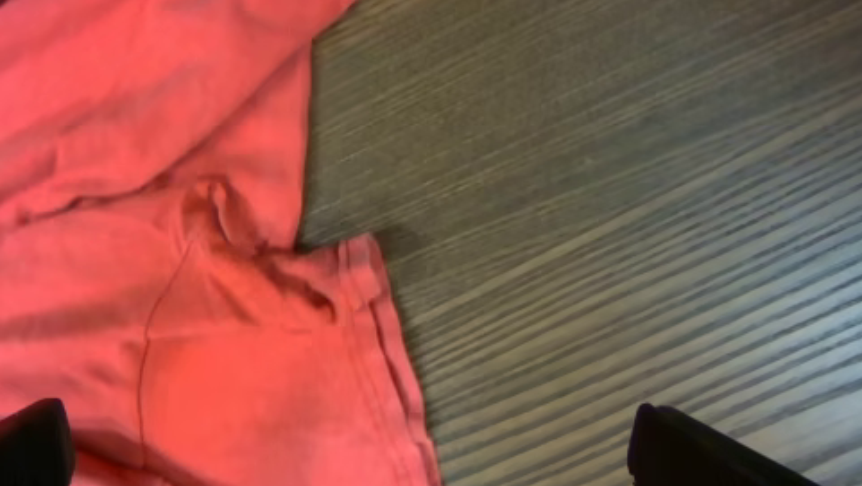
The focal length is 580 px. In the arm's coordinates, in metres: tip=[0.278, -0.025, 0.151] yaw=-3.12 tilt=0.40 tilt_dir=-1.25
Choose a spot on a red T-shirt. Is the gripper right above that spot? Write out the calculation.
Red T-shirt: at (52, 42)
Spot straight below the gripper: (409, 278)
Offset right in the picture ≈ -0.168 m
Offset up in the picture ≈ 0.107 m
Picture right, in the arm's axes = (cos(yaw), sin(yaw)) = (cos(-3.12), sin(-3.12)) = (-1.000, -0.022)
Picture up, in the arm's axes = (-sin(yaw), cos(yaw)) = (0.022, -1.000)
Move = offset right × picture right + offset up × picture up = -0.168 × (-1.000, -0.022) + 0.107 × (0.022, -1.000) = (0.170, -0.103) m
New position = tip + move = (0.278, -0.025) + (0.170, -0.103) = (0.448, -0.128) m
Distance to move = √(0.170² + (-0.103)²) = 0.199 m
Lined up (within 0.02 m)? 0.199 ≥ 0.02, so no
